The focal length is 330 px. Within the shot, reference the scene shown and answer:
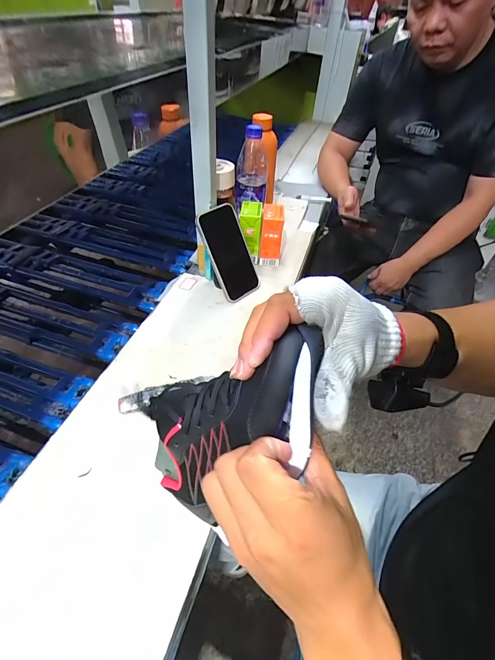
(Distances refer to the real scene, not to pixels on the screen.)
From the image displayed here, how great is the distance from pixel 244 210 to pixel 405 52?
627 millimetres

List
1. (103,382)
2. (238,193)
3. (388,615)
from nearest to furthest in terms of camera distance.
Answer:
(388,615)
(103,382)
(238,193)

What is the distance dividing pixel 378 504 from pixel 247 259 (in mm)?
445

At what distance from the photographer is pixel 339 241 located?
103.5cm

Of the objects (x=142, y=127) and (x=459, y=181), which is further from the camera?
(x=459, y=181)

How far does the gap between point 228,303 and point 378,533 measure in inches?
16.37

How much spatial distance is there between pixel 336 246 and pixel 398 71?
0.455 metres

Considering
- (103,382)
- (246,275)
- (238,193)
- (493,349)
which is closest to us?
(493,349)

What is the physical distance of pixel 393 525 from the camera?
434 mm

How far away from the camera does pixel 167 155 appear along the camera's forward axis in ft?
3.886

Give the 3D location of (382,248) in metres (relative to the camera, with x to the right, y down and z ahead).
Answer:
(0.425, -0.257, 1.032)

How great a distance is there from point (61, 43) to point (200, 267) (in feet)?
1.950

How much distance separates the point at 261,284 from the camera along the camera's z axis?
0.635 m

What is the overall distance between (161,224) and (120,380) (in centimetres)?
57.5

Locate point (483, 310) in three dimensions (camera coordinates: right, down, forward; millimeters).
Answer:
(263, -22, 365)

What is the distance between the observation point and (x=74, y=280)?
0.727 metres

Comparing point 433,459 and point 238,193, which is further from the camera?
point 433,459

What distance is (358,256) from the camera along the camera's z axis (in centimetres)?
104.4

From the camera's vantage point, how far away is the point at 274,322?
0.754 ft

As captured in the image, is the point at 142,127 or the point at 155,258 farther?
the point at 155,258

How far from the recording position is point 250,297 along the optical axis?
0.604m

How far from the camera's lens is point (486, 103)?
781 millimetres

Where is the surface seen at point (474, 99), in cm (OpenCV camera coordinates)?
(55.4, -56.1, 79.7)
